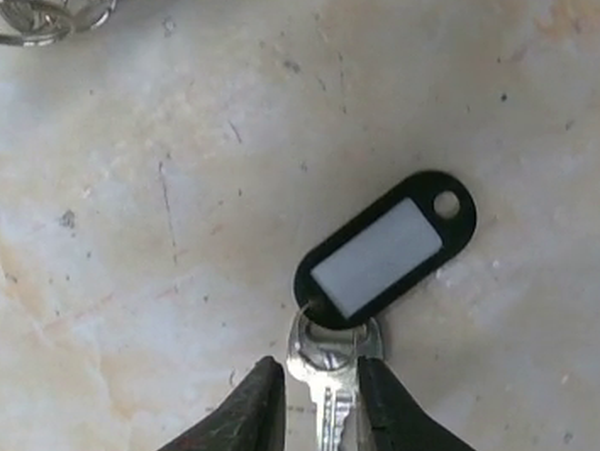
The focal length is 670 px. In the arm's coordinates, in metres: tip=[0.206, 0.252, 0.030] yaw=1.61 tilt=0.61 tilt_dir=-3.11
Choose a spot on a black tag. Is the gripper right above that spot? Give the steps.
Black tag: pixel (417, 226)
Where the gripper would land: (324, 342)
Offset right in the image ≈ 0.022 m
Offset up in the image ≈ 0.029 m
Image right, in the arm's axes = (cos(yaw), sin(yaw)) = (cos(1.61), sin(1.61)) = (-0.039, 0.999)
Image up, in the arm's axes = (-sin(yaw), cos(yaw)) = (-0.999, -0.039)
Move = offset right × image right + offset up × image up = 0.022 × (-0.039, 0.999) + 0.029 × (-0.999, -0.039) = (-0.030, 0.021) m
New position = tip + move = (0.206, 0.252) + (-0.030, 0.021) = (0.176, 0.273) m
Length of the move = √((-0.030)² + 0.021²) = 0.037 m
Lined up (within 0.02 m)? 0.037 ≥ 0.02, so no
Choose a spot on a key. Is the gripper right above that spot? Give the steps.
Key: pixel (324, 356)
Where the gripper would land: (324, 342)
Offset right in the image ≈ 0.000 m
Offset up in the image ≈ -0.003 m
Image right, in the arm's axes = (cos(yaw), sin(yaw)) = (cos(1.61), sin(1.61)) = (-0.039, 0.999)
Image up, in the arm's axes = (-sin(yaw), cos(yaw)) = (-0.999, -0.039)
Move = offset right × image right + offset up × image up = 0.000 × (-0.039, 0.999) + (-0.003) × (-0.999, -0.039) = (0.003, 0.000) m
New position = tip + move = (0.206, 0.252) + (0.003, 0.000) = (0.209, 0.252) m
Length of the move = √(0.003² + 0.000²) = 0.003 m
Lined up (within 0.02 m)? 0.003 < 0.02, so yes
